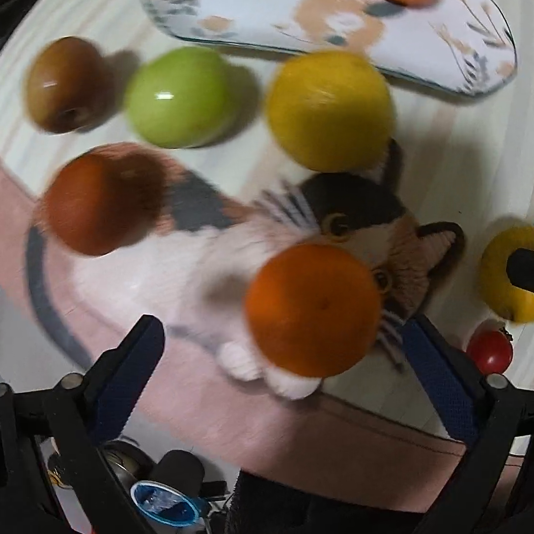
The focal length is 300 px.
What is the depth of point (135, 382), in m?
0.081
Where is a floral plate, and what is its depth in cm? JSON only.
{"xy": [456, 45], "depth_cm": 16.7}
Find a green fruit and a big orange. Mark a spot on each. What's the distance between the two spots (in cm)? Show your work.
Green fruit: pixel (177, 99), depth ≈ 12.6 cm
Big orange: pixel (314, 300), depth ≈ 11.7 cm
Offset in the image plane ≈ 10.9 cm
Depth offset = 12.6 - 11.7 = 0.9 cm
Total distance = sqrt(offset in the image plane^2 + depth offset^2) = sqrt(10.9^2 + 0.9^2) = 10.9 cm
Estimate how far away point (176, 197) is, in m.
0.170
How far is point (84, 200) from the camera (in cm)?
12.0
